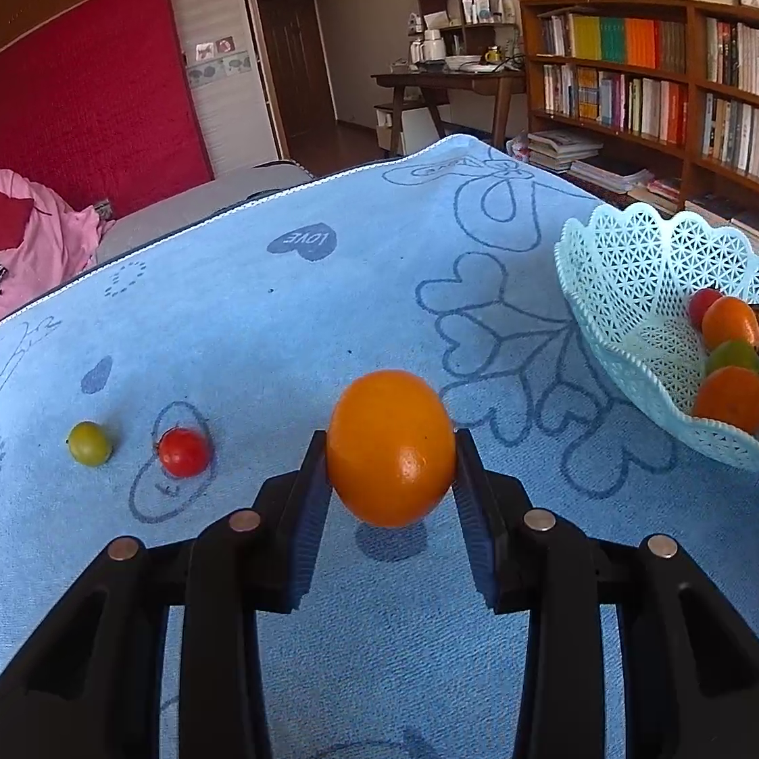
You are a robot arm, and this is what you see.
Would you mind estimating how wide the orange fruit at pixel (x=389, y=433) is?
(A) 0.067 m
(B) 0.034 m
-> B
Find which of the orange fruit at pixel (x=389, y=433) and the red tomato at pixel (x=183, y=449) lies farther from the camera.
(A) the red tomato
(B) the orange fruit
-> A
